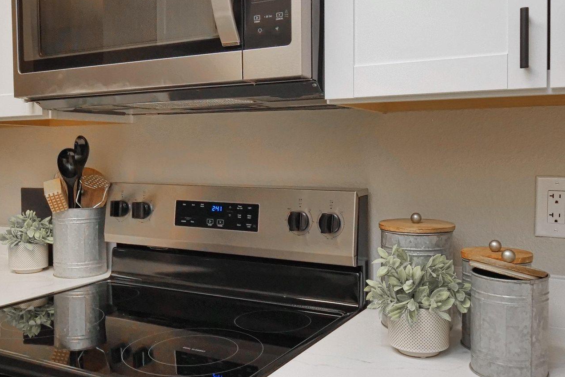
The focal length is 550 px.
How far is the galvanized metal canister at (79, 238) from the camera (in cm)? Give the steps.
Edges: (79, 207), (79, 278)
Actual size ≈ 20.1 cm
Apparent size = 278 - 207 = 71 px
Depth = focal length * actual size / apparent size = 550 * 20.1 / 71 = 155.7 cm
